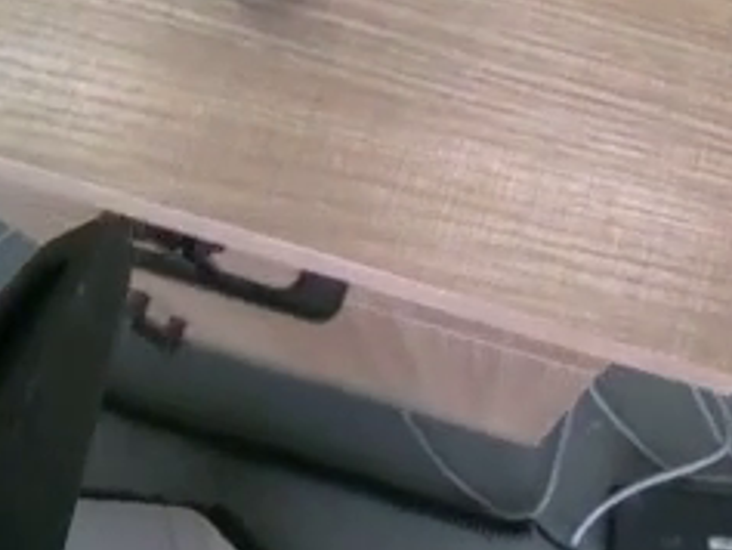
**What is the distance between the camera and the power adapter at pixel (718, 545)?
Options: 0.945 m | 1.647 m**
0.945 m

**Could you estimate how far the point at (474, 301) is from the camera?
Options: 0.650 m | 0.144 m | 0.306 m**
0.306 m

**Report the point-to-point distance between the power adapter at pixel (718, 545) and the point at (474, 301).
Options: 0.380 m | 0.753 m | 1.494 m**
0.753 m

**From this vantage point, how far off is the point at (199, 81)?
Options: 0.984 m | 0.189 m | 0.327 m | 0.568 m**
0.327 m

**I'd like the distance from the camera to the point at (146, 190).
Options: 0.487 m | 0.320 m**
0.320 m

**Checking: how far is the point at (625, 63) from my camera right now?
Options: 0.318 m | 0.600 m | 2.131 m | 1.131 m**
0.318 m

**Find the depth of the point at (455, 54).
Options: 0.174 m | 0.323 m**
0.323 m

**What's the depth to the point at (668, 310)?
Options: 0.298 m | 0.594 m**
0.298 m

